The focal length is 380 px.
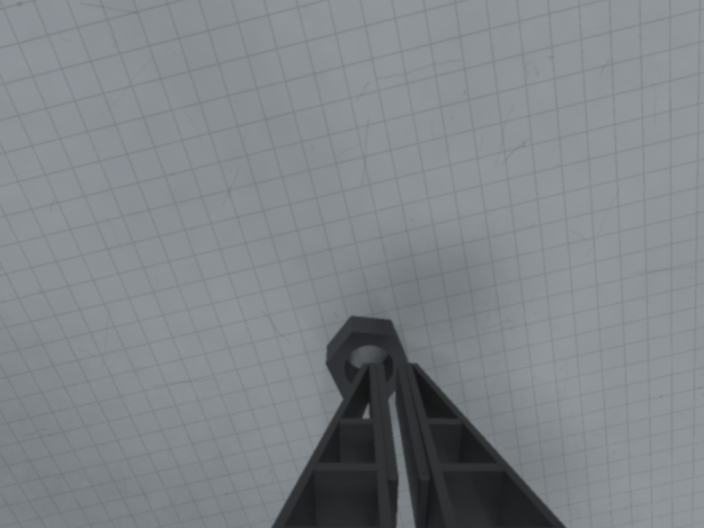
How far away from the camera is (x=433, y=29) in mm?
113

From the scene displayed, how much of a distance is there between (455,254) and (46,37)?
0.142 metres

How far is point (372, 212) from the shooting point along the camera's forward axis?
0.417 feet

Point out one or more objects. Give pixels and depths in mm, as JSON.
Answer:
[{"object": "nut", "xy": [358, 337], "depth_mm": 125}]

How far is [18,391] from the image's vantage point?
0.464 feet

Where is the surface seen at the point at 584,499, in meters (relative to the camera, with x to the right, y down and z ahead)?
(0.101, 0.103, 0.164)

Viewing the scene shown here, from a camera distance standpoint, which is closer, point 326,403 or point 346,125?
point 346,125

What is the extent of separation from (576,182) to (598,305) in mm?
47

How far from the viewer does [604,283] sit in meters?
0.137

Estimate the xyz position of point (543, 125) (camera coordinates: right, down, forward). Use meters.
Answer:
(0.062, -0.045, 0.121)

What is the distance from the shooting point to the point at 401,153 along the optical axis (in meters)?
0.122

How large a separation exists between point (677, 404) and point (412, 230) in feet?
0.435

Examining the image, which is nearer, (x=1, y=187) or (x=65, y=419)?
(x=1, y=187)

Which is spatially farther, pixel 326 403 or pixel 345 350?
pixel 326 403

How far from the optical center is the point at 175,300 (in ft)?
0.438

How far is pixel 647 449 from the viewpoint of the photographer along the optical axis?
0.517ft

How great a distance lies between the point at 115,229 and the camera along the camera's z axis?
126 millimetres

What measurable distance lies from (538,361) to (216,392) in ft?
0.406
